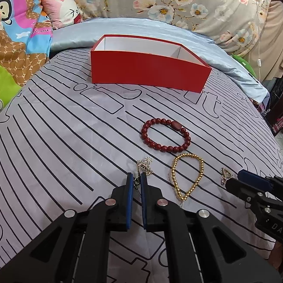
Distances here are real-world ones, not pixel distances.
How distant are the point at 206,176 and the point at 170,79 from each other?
0.18 meters

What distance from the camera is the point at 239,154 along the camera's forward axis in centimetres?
18.3

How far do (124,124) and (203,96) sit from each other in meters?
0.19

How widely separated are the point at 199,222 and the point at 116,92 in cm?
20.9

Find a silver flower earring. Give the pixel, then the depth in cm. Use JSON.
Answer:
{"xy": [144, 166], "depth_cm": 14.7}

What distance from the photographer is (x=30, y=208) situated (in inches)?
3.53

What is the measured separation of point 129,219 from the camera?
0.225 feet

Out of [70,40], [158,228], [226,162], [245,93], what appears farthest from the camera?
[245,93]

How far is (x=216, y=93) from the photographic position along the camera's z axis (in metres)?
0.28

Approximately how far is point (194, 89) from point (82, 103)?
217 mm

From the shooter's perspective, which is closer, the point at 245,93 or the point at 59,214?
the point at 59,214

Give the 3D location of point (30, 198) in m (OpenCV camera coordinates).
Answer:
(-0.118, 0.061, 0.095)

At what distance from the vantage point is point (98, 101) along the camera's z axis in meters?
0.19

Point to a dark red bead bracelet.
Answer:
[166,137]

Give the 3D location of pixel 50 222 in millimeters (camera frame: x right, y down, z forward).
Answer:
(-87, 79, 90)

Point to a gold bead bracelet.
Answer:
[187,177]

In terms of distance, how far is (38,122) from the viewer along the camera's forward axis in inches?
5.85

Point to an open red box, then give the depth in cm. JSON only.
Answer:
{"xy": [149, 67], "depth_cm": 20.5}

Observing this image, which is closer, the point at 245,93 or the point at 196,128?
the point at 196,128

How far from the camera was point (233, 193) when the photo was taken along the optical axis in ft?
0.40

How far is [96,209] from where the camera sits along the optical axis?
0.07 metres
